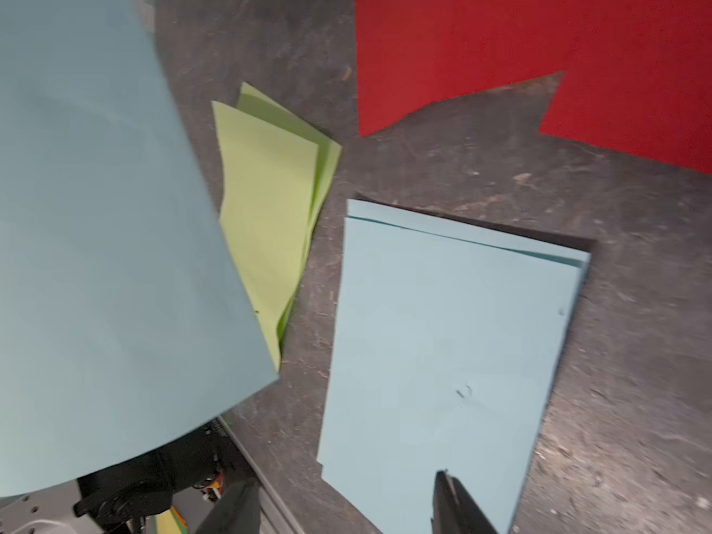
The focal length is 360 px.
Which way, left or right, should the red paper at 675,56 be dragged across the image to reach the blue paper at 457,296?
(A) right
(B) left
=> (B)
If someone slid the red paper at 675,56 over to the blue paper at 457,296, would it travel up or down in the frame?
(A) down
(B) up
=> (A)
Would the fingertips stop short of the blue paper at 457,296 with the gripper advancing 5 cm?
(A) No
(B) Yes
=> (B)
